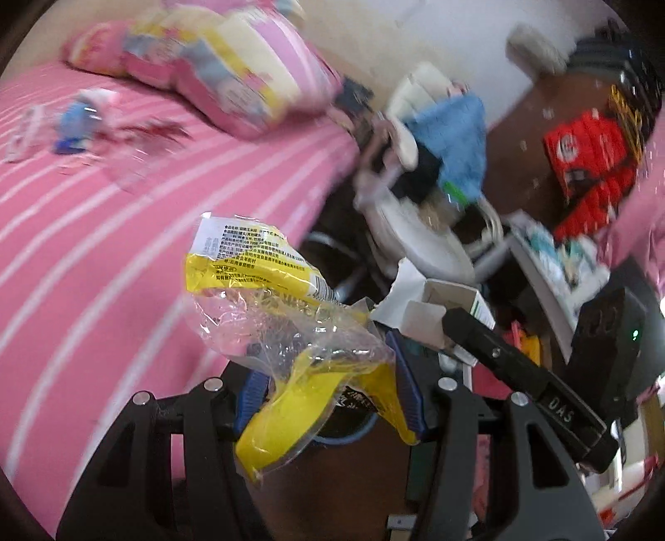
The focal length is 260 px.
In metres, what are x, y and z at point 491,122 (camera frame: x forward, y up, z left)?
(1.251, 0.997, -1.084)

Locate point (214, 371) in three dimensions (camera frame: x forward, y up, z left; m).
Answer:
(0.238, -0.106, 0.123)

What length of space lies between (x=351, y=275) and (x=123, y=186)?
887mm

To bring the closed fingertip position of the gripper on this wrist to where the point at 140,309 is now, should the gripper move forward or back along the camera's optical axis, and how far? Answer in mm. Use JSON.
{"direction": "forward", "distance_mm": 62}

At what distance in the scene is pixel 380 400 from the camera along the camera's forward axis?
0.10 meters

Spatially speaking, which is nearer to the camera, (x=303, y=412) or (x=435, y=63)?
(x=303, y=412)

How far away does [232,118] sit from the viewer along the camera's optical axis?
472 mm

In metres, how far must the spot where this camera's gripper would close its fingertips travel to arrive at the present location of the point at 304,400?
0.05

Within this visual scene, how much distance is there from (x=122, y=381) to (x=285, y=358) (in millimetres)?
185

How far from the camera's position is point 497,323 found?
876mm

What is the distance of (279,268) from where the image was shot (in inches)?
4.43

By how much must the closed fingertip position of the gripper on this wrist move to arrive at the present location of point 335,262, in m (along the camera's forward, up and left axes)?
(1.098, 0.075, -0.024)

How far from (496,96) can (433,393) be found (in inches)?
75.30

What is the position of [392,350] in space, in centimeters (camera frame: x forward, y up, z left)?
(10.0, -3.3, -2.6)

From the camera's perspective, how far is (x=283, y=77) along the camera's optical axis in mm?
445

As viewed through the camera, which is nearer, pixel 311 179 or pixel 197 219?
pixel 197 219

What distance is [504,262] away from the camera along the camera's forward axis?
894 mm

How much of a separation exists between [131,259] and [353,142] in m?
1.12

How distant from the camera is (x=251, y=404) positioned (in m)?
0.07

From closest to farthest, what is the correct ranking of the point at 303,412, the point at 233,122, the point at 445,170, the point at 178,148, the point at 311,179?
1. the point at 303,412
2. the point at 178,148
3. the point at 233,122
4. the point at 311,179
5. the point at 445,170

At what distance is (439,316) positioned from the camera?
13.6cm

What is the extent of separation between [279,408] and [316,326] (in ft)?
0.12

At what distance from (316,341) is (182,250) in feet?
0.78

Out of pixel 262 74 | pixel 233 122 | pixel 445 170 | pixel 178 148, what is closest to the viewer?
pixel 178 148

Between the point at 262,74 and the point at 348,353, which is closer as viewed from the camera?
the point at 348,353

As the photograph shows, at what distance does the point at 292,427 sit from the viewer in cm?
7.2

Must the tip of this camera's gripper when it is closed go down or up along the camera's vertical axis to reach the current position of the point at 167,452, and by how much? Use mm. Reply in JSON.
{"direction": "down", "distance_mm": 23}
